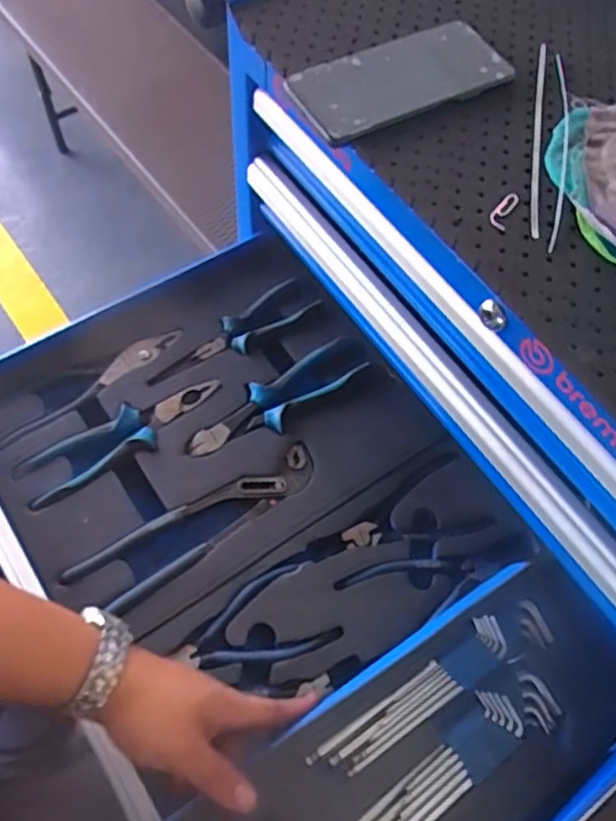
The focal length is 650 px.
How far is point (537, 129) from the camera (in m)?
0.465
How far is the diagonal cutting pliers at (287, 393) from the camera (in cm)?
62.6
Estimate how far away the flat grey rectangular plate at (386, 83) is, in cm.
48.4
